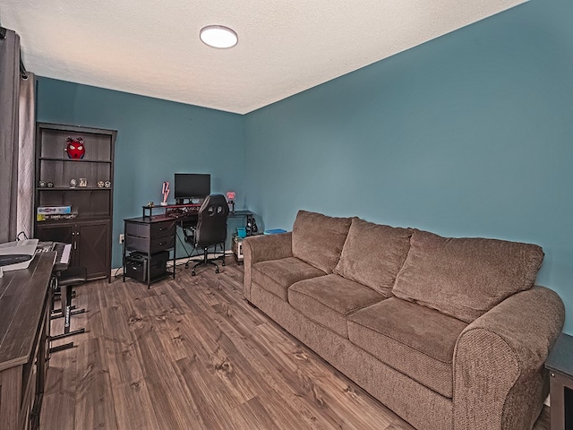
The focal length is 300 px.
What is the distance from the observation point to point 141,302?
3.13 m

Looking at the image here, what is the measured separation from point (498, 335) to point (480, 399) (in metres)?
0.30

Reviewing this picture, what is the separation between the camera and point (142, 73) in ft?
10.8

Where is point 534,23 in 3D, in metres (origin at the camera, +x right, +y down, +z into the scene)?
(1.54, -1.19, 1.84)

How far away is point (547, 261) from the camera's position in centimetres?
182

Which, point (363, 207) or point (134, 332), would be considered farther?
point (363, 207)

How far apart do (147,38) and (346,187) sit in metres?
2.28

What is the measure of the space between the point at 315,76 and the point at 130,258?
3133 mm

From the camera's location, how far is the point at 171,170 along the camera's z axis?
14.5 feet

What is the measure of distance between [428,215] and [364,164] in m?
0.83

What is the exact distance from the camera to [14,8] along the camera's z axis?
2.07 m

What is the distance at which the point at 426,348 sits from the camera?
150 centimetres

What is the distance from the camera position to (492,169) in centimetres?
205

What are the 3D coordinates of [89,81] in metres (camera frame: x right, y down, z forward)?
(-2.35, -1.60, 3.53)

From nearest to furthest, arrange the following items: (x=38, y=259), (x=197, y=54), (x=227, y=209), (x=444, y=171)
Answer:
(x=38, y=259)
(x=444, y=171)
(x=197, y=54)
(x=227, y=209)

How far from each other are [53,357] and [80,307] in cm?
91

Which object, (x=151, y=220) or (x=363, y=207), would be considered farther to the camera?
(x=151, y=220)

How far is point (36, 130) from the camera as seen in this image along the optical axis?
3.10 meters

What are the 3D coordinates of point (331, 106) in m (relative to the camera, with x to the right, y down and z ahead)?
(0.51, -1.23, 3.34)

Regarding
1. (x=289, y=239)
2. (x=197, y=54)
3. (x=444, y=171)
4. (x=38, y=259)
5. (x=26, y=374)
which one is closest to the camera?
(x=26, y=374)

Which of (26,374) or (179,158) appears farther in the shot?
(179,158)

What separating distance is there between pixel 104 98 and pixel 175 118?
2.99ft

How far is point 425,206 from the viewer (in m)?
2.46
